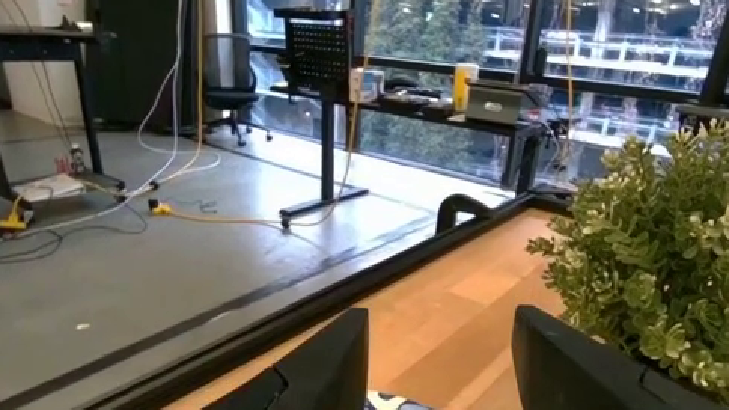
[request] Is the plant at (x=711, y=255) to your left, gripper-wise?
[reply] No
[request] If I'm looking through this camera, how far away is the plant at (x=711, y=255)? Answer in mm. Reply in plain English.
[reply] Estimated at 237mm.
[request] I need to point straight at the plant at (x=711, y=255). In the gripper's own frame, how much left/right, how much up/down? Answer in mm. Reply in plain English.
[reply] Move the gripper 142mm to the right and 30mm down.
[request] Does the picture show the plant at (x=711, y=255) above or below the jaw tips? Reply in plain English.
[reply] In the picture, the plant at (x=711, y=255) is above the jaw tips.
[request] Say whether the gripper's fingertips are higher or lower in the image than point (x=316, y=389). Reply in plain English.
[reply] In the image, the gripper's fingertips appear higher than point (x=316, y=389).
